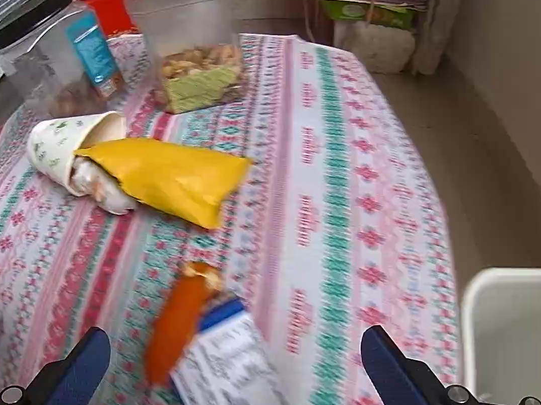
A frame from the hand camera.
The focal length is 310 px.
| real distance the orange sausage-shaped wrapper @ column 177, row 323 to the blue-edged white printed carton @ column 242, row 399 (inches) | 2.1 |
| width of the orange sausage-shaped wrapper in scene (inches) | 0.9 |
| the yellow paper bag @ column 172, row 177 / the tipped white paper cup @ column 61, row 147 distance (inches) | 4.2 |
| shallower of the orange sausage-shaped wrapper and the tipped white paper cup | orange sausage-shaped wrapper |
